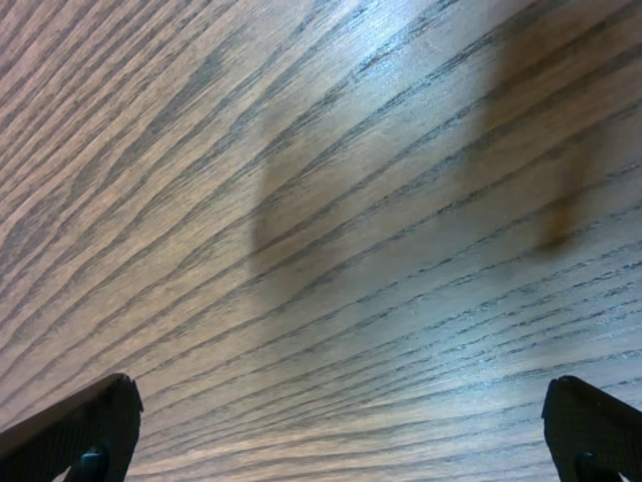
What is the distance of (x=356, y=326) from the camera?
0.457ft

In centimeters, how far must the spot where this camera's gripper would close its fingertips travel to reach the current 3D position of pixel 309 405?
7.2

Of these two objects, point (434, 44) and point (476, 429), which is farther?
point (476, 429)

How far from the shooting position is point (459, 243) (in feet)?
0.383

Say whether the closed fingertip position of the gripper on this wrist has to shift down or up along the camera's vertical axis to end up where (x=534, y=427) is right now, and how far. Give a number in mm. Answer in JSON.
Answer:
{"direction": "down", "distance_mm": 25}

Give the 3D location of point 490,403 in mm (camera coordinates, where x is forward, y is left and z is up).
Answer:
(136, -54, -52)

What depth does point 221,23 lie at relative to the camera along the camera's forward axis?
11.2 centimetres

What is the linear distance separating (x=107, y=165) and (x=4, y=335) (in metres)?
0.117

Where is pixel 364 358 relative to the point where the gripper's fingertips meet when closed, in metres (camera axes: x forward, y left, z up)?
(0.049, -0.010, -0.004)

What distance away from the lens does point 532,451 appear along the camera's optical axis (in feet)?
0.454

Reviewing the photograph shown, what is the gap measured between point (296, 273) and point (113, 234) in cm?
6.9

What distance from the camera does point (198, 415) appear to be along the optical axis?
7.26 inches

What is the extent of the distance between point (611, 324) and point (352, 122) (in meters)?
0.088

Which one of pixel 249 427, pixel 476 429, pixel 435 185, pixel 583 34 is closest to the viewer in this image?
pixel 583 34

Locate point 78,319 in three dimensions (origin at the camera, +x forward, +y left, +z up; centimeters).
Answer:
(18.1, 9.9, -3.2)

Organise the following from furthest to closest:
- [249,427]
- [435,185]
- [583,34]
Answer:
[249,427] > [435,185] > [583,34]

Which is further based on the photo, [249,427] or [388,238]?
[249,427]

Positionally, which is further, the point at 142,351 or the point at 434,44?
the point at 142,351

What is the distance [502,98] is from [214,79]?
75 mm

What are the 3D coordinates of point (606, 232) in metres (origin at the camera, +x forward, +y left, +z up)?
(0.103, -0.071, 0.002)

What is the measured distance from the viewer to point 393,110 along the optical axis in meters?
0.108

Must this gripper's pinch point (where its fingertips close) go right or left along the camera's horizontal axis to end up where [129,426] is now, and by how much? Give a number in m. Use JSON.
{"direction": "left", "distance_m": 0.045}

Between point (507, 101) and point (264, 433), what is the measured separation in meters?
0.150

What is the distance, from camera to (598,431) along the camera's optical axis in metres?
0.074

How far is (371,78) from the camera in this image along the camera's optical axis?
0.106 meters

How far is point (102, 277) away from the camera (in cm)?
16.6

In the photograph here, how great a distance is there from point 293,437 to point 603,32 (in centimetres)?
16.3
